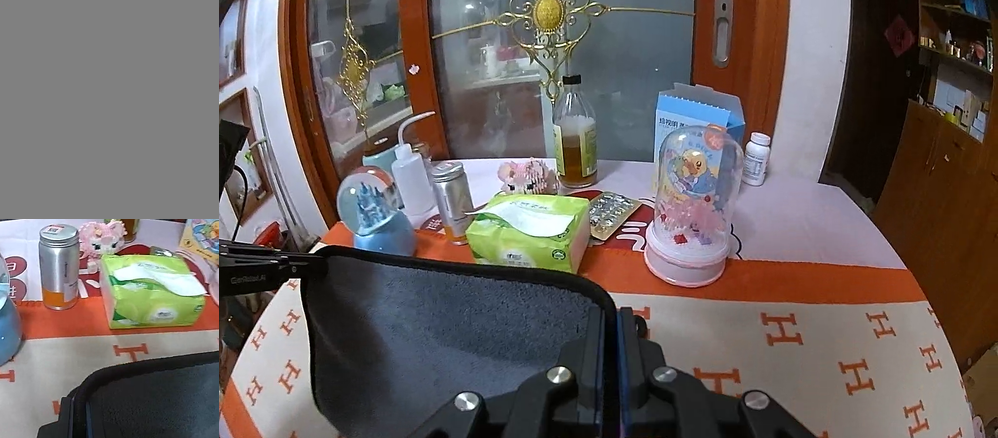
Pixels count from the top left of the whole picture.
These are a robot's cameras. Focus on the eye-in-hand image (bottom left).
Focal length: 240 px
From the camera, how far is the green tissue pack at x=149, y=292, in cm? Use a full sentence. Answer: Seen from the camera, the green tissue pack at x=149, y=292 lies at a depth of 27.7 cm.
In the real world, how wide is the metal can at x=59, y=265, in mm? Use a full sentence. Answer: The real width of the metal can at x=59, y=265 is roughly 50 mm.
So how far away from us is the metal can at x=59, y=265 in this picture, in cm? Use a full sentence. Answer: From the lens, the metal can at x=59, y=265 is about 28.1 cm away.
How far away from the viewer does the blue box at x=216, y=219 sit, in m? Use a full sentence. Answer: The blue box at x=216, y=219 sits 0.367 m from the camera.
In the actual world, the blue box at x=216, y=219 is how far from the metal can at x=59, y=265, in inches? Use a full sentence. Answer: The segment joining the blue box at x=216, y=219 and the metal can at x=59, y=265 has a length of 14.0 in.
